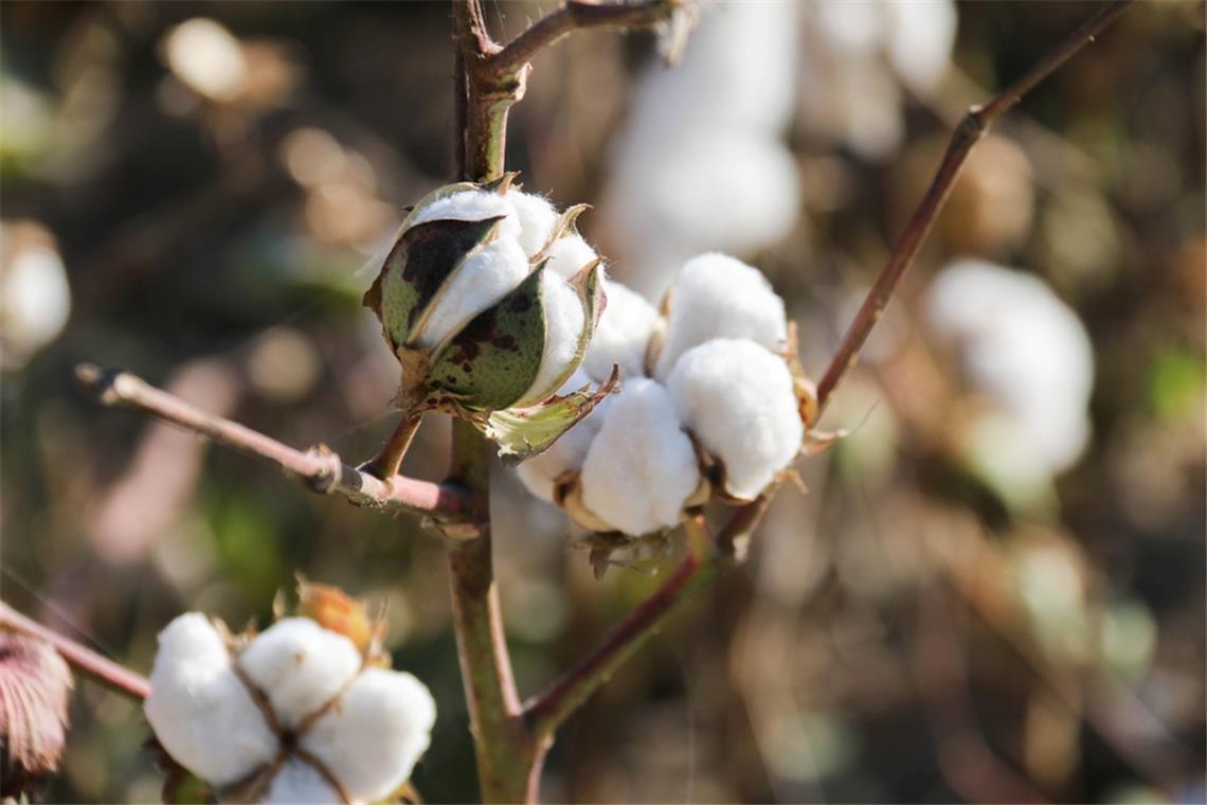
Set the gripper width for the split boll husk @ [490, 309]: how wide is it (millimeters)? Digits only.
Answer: 38
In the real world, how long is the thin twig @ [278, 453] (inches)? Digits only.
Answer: 2.6
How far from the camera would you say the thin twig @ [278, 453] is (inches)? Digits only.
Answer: 14.2
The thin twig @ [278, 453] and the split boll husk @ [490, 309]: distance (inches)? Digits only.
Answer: 1.9
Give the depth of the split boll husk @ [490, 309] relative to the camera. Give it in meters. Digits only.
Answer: 0.387
